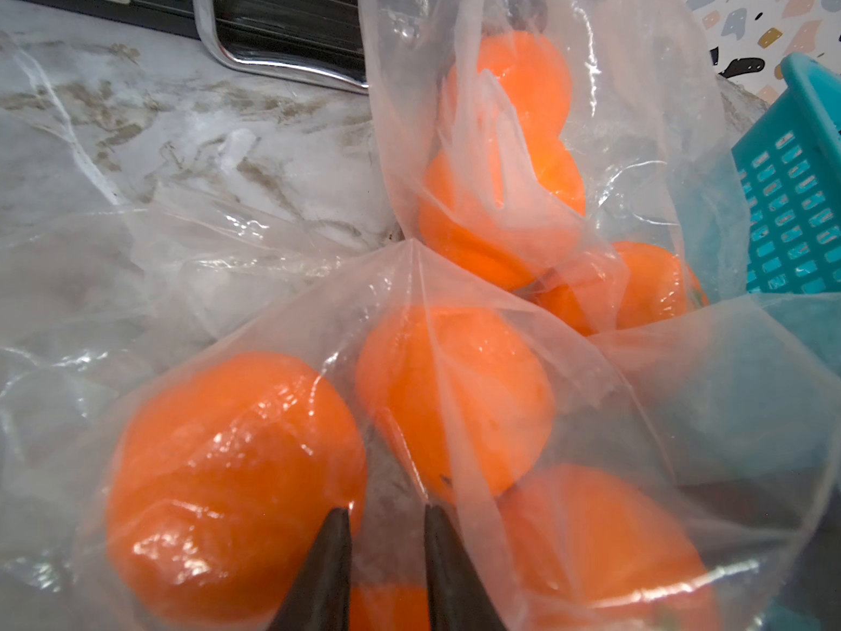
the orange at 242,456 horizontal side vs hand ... left
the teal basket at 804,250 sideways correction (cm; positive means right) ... 22.7
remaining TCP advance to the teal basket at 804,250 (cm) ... 13.1
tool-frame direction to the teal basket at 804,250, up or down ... up
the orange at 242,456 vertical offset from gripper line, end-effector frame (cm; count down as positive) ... -1.9
